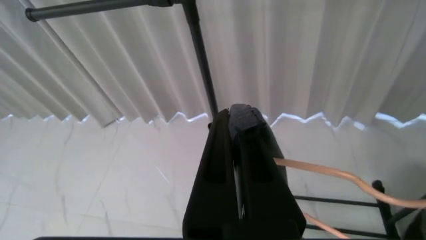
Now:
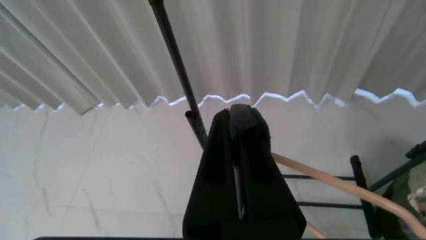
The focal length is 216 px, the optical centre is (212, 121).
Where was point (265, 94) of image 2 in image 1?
[283, 115]
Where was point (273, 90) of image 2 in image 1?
[291, 111]
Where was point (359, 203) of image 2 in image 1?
[384, 232]
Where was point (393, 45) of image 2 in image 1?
[414, 69]
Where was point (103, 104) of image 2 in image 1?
[125, 118]
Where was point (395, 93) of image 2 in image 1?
[419, 118]
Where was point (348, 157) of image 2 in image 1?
[370, 181]
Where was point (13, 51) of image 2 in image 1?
[52, 66]
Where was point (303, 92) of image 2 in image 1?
[321, 114]
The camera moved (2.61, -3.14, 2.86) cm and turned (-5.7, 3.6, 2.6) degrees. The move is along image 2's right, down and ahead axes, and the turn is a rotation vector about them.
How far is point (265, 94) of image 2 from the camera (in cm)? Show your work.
In image 1: (283, 115)
Lens distortion: small
With the camera's turn undone = (283, 115) rotated by (5.7, -3.6, -2.6) degrees = (268, 91)
Parallax in x = 268 − 265 = 3 px, too small to triangulate
Depth ≈ 151.0 cm
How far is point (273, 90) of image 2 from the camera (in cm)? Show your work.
In image 1: (291, 111)
Lens distortion: small
With the camera's turn undone = (291, 111) rotated by (5.7, -3.6, -2.6) degrees = (276, 86)
Parallax in y = 86 − 90 = -4 px, too small to triangulate
Depth ≈ 146.6 cm
